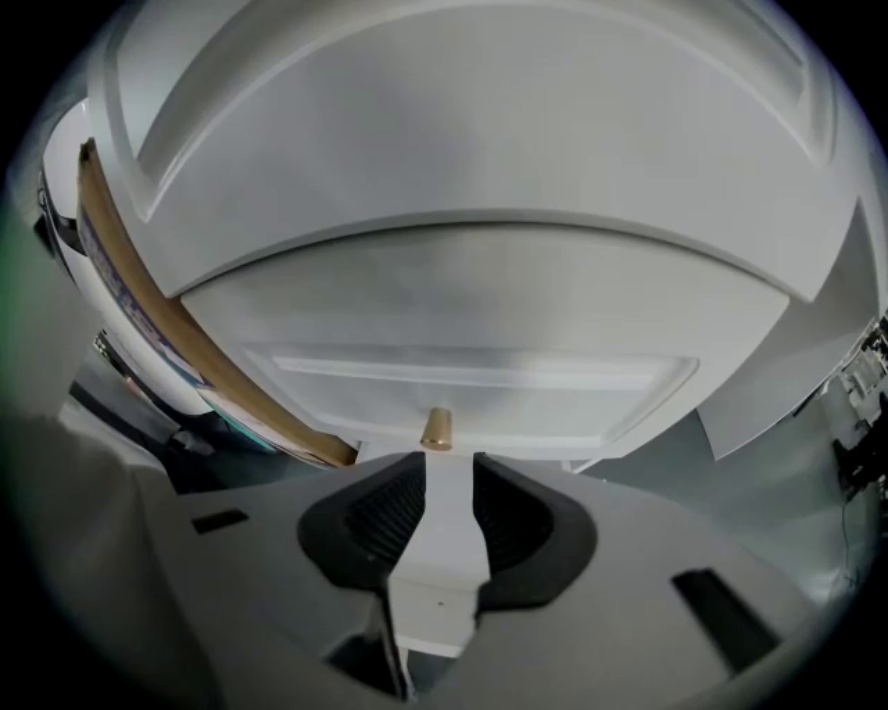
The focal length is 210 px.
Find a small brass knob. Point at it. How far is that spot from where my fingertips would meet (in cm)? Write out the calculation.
Where the fingertips would meet: pixel (435, 452), depth ≈ 10.7 cm
Small brass knob: pixel (437, 426), depth ≈ 13.1 cm
Ahead = object depth − fingertip depth = 13.1 − 10.7 = 2.4 cm
Right of the fingertips ≈ 0.0 cm
Down from the fingertips ≈ -0.6 cm
Distance = √(ahead² + right² + down²) = √(2.4² + 0.0² + (-0.6)²) = 2.5 cm
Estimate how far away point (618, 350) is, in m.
0.073
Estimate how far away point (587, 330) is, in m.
0.068
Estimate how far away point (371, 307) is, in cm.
7.3
